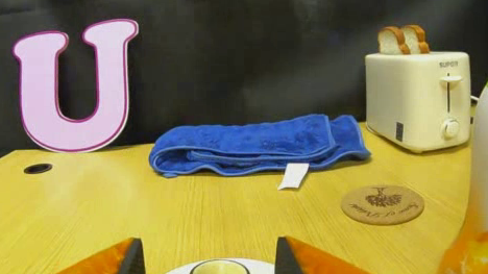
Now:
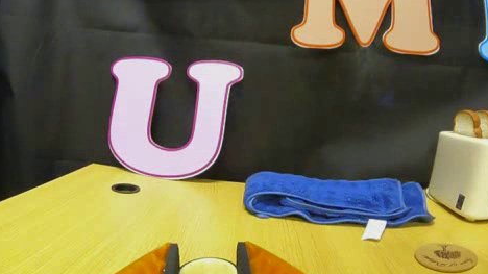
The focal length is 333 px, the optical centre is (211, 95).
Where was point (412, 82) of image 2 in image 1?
[324, 7]
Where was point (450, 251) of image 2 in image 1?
[388, 195]
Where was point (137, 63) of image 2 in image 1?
[35, 39]
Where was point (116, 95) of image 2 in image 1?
[21, 76]
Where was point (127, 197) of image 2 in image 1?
[41, 177]
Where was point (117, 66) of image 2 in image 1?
[17, 47]
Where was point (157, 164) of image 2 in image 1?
[71, 138]
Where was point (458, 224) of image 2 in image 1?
[402, 159]
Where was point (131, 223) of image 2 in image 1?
[31, 201]
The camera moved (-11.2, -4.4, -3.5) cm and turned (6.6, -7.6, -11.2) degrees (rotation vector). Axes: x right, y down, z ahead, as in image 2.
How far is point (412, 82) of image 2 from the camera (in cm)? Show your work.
In image 1: (324, 7)
Lens distortion: too large to triangulate
Depth by eye ≈ 69.8 cm
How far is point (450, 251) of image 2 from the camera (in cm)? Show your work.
In image 1: (388, 195)
Lens distortion: too large to triangulate
Depth by eye ≈ 31.3 cm
